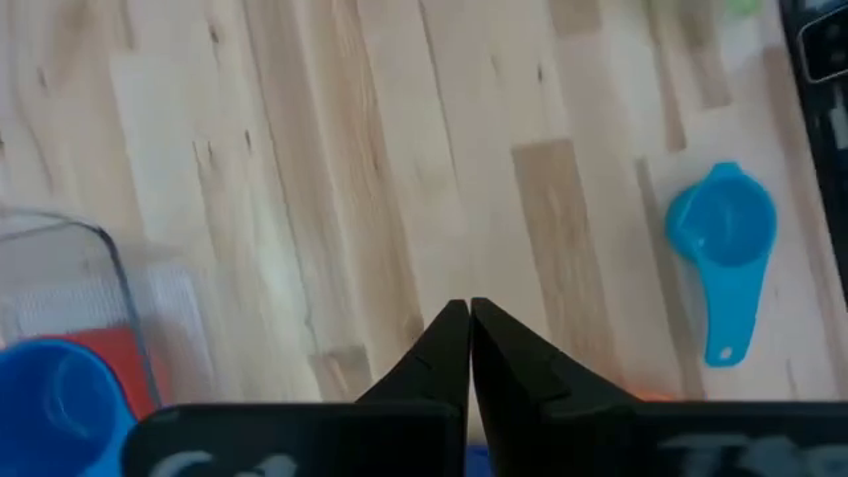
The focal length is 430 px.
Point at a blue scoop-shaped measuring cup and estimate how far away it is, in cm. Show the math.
Location: (722, 213)
Edges: (707, 177), (753, 327)
Span in pixels = √((753 - 707)² + (327 - 177)²) = 157 px
Physical span ≈ 11.0 cm
Depth = focal length · physical span / span in pixels = 430 · 11.0 / 157 = 30.1 cm
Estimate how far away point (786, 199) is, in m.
0.330
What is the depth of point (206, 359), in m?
0.294
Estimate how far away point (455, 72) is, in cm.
31.3
